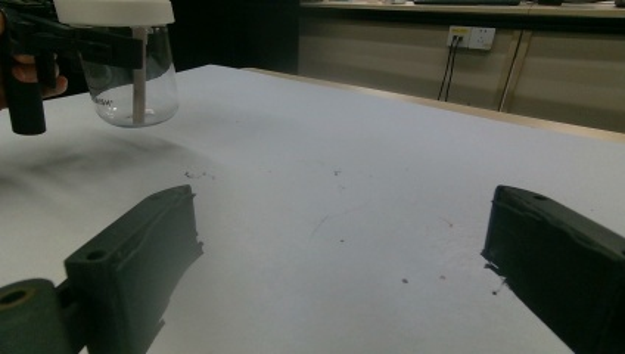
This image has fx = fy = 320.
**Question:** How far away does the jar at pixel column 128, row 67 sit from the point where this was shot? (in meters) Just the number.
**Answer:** 0.246

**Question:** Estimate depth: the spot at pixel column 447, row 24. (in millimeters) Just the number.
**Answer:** 1332

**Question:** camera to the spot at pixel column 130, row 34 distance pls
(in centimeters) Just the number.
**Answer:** 24.8

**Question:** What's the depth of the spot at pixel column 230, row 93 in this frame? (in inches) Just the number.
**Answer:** 19.5

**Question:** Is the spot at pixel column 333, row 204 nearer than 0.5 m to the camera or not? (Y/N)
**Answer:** Y

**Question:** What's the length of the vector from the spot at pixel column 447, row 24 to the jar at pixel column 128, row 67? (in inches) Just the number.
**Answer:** 55.5

